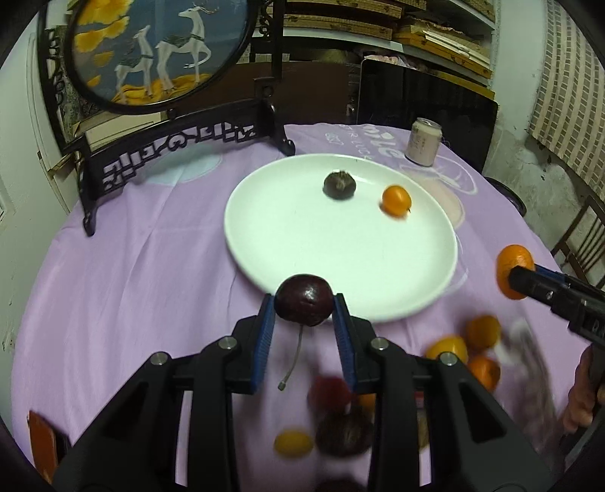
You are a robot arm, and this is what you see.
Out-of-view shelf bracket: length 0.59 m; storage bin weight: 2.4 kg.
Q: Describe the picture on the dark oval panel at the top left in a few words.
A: Two pale deer with yellow foliage
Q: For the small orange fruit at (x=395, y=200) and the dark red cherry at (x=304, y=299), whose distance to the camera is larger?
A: The small orange fruit.
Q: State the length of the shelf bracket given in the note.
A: 0.59 m
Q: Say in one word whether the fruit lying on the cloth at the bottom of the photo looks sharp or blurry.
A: Blurry
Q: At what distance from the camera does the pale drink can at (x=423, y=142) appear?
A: 0.380 meters.
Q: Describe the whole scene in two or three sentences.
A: A gripper holds a dark round fruit with a thin stem in front of a white plate on a table covered with a purple cloth. Two small fruits sit on the plate, more fruit lies on the cloth nearby, and another gripper at the right holds an orange fruit. Behind the plate are a drink can, a decorative panel on a carved dark stand, and shelves stacked with items.
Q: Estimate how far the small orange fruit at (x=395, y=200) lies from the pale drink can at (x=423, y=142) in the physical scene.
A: 0.219 meters.
